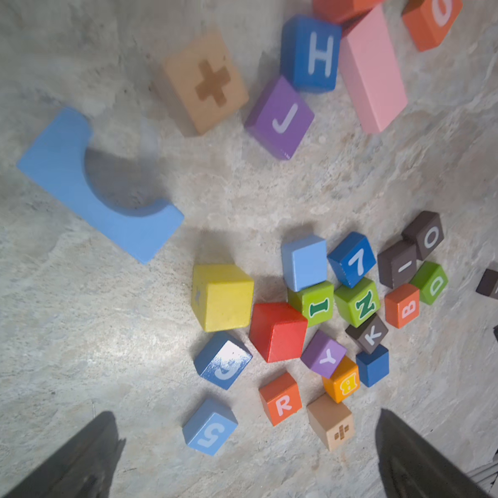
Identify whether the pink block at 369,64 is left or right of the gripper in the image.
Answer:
Right
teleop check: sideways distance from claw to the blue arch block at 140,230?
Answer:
Left: 1.9 inches
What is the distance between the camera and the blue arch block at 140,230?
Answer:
~4.9 inches
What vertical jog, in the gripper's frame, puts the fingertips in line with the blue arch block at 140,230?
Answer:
Up: 1.7 inches
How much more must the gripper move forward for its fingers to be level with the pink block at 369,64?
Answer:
~5.3 inches
